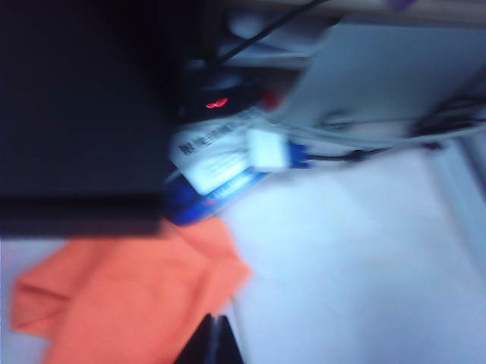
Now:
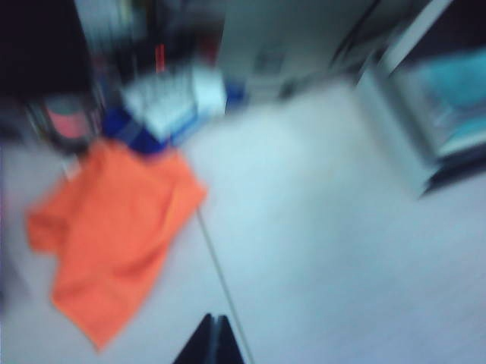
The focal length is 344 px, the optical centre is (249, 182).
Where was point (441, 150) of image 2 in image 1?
out of view
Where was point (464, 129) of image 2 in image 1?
out of view
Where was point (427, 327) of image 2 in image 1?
out of view
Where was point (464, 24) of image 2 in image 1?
out of view
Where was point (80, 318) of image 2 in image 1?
out of view
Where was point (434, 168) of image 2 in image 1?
out of view
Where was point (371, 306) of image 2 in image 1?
out of view
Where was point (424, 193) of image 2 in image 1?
out of view
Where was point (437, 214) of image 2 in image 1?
out of view
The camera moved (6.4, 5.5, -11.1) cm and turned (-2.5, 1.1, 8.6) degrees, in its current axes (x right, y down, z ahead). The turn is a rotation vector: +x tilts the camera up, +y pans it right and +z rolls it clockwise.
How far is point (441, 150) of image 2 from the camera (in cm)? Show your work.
In image 1: out of view, so can't triangulate
Depth: about 49.1 cm
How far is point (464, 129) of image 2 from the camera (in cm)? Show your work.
In image 1: out of view, so can't triangulate
Depth: about 47.6 cm
